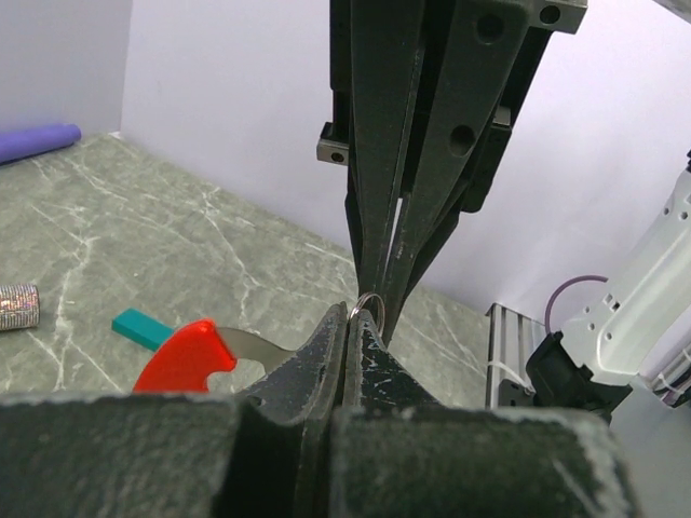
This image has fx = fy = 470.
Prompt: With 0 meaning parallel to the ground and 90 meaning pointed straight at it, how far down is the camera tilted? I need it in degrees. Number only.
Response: 31

